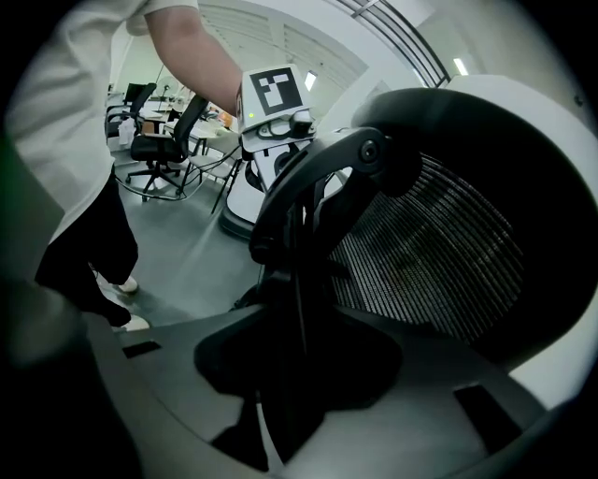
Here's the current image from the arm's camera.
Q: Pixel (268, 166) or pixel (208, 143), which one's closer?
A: pixel (268, 166)
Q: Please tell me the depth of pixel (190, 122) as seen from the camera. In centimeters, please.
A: 84.8
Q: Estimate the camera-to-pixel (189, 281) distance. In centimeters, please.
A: 82.5
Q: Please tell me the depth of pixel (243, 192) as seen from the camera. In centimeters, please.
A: 113.6
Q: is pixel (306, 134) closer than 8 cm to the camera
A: Nope.
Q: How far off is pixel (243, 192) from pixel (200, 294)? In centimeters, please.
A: 86.5
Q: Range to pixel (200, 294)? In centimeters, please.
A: 81.8
